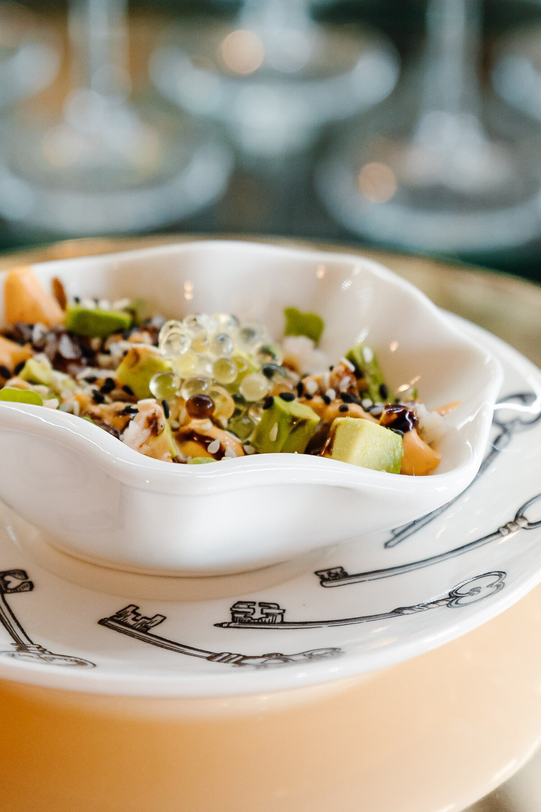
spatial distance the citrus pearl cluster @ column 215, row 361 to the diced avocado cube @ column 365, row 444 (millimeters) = 69
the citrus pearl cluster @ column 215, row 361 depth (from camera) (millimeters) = 343
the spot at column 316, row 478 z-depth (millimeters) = 266
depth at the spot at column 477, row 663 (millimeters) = 292
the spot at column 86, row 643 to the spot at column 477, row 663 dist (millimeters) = 93
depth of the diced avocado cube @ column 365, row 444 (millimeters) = 289
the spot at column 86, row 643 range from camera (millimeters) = 265
